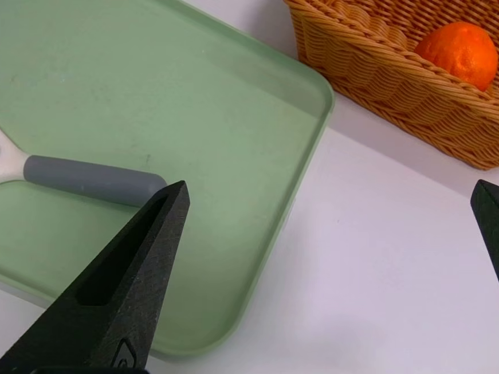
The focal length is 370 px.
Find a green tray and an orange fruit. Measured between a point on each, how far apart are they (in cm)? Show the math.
Green tray: pixel (122, 83), depth: about 29.2 cm
Orange fruit: pixel (458, 47), depth: about 31.2 cm
Gap across the image: about 27.6 cm
Depth gap = 31.2 - 29.2 = 2.0 cm
Distance = sqrt(gap across the image^2 + depth gap^2) = sqrt(27.6^2 + 2.0^2) = 27.7 cm
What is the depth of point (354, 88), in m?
0.344
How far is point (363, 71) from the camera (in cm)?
31.2
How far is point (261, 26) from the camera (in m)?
0.370
